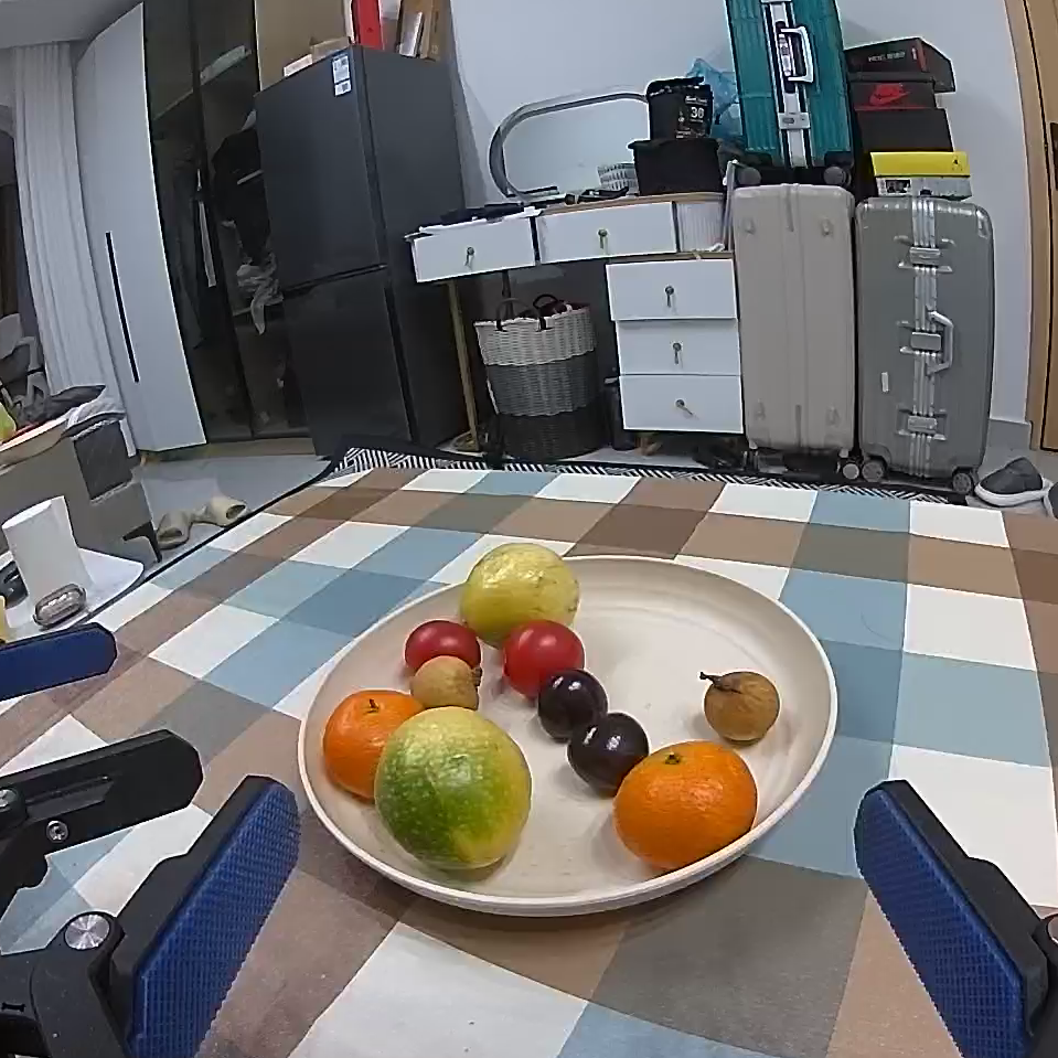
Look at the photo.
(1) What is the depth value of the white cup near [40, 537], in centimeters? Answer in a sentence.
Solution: The white cup near [40, 537] sits 65.5 centimeters from the camera.
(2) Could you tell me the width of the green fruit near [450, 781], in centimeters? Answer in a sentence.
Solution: The physical width of the green fruit near [450, 781] comes out to 5.0 centimeters.
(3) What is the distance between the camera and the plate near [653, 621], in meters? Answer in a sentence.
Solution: The depth of the plate near [653, 621] is 0.334 meters.
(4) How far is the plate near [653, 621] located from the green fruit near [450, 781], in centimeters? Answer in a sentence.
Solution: The segment joining the plate near [653, 621] and the green fruit near [450, 781] has a length of 16.5 centimeters.
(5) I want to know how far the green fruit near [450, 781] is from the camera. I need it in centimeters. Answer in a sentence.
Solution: The distance from the camera to the green fruit near [450, 781] is 19.4 centimeters.
